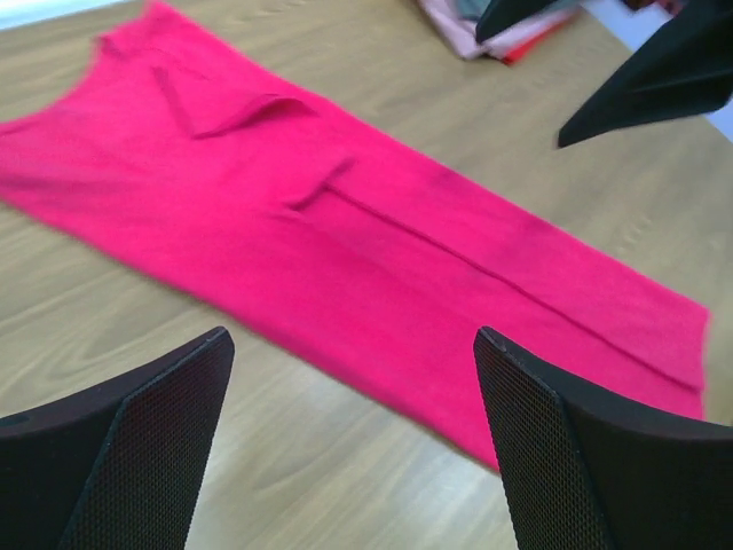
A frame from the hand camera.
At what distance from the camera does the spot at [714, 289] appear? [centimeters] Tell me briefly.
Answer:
The spot at [714, 289] lies at roughly 49.3 cm from the camera.
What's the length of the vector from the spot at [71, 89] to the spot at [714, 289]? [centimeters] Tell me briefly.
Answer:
The distance of the spot at [71, 89] from the spot at [714, 289] is about 67.9 cm.
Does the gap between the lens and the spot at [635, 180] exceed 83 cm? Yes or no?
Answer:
no
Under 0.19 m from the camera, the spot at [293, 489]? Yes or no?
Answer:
no
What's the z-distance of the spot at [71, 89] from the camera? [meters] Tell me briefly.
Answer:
Along the camera's viewing axis, the spot at [71, 89] is 0.393 m out.
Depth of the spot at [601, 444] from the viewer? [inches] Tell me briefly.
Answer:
The spot at [601, 444] lies at roughly 2.7 in from the camera.
